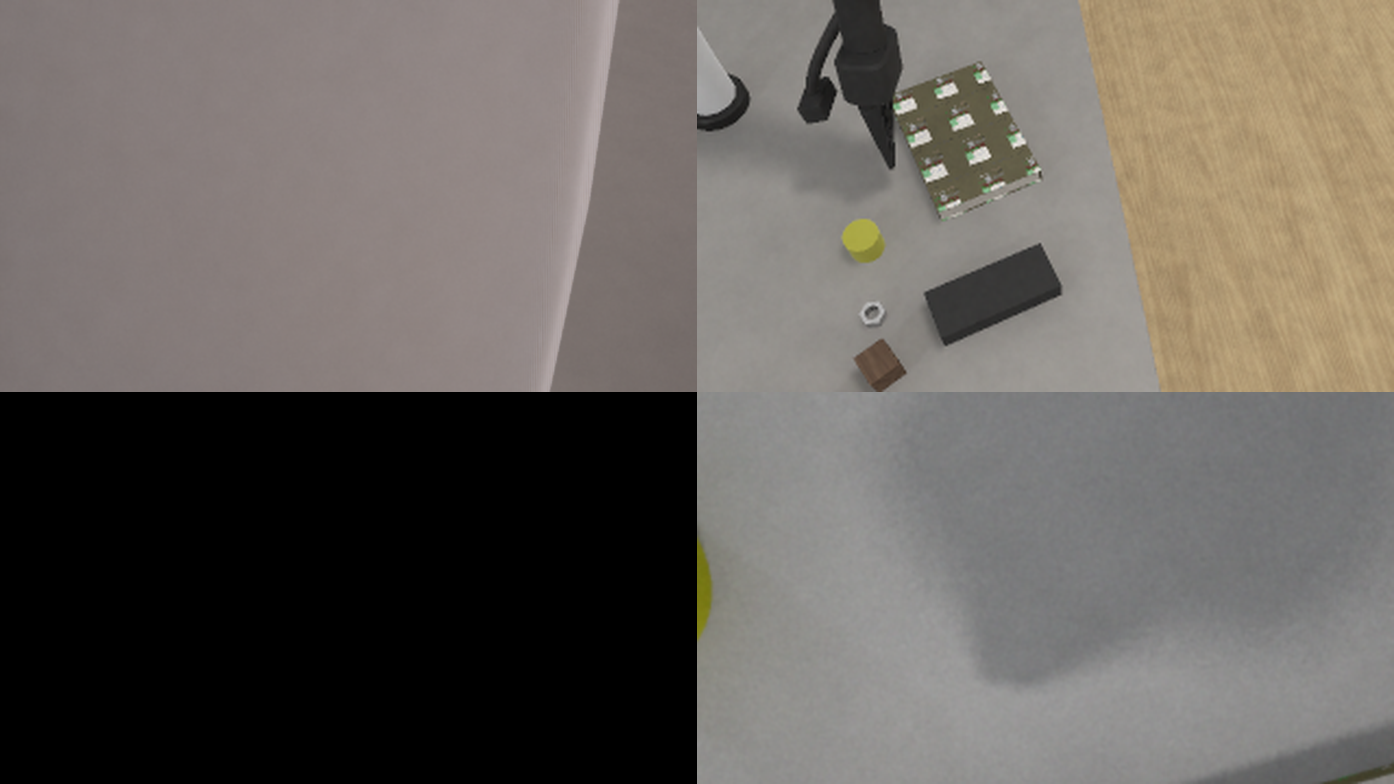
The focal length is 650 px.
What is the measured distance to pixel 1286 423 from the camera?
0.392 ft

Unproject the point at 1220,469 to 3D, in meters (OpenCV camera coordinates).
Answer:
(0.032, -0.022, 0.123)

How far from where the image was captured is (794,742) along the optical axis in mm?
147

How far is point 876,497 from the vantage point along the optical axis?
13.2 centimetres

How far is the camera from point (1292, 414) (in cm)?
11.9

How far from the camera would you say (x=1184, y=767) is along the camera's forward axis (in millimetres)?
136

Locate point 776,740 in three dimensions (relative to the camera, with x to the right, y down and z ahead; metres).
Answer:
(-0.063, 0.036, 0.148)

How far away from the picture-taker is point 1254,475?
0.122 m

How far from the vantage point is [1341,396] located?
0.385ft

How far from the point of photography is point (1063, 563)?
0.427ft

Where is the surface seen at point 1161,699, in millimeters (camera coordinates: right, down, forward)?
(23, 22, 134)

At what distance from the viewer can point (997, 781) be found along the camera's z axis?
142 mm
